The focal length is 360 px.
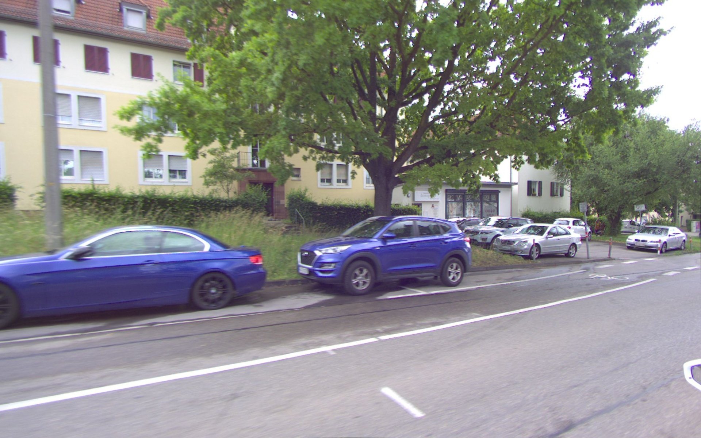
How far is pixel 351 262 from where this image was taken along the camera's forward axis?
24.1 feet

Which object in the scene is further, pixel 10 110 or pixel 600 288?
pixel 10 110

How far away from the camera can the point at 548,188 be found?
35054 millimetres

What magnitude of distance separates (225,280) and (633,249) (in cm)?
2393

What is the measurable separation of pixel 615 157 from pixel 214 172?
27899mm

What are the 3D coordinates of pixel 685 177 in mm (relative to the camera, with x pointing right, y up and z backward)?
(21178, 2722, -22890)

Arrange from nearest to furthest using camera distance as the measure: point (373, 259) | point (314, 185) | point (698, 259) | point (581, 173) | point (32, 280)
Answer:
point (32, 280) → point (373, 259) → point (698, 259) → point (314, 185) → point (581, 173)

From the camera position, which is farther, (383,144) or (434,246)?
(383,144)

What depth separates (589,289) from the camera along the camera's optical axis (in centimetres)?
840

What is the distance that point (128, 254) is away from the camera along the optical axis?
17.7ft

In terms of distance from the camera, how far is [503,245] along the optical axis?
49.2ft

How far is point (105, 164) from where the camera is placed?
779 inches

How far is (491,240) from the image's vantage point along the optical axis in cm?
1354

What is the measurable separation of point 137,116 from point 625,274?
14888 mm

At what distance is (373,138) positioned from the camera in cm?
1163

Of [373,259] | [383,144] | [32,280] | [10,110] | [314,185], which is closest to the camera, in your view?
[32,280]

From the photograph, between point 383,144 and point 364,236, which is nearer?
point 364,236

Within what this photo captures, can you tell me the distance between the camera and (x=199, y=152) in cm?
1219

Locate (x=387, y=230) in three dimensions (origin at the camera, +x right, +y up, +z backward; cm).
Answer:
(74, -18, -788)

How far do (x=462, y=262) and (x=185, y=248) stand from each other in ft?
20.8

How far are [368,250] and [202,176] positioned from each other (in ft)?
46.5

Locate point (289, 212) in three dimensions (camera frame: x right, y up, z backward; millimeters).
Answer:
(-3938, 520, -22339)

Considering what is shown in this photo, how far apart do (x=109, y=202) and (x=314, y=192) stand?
13.0 meters
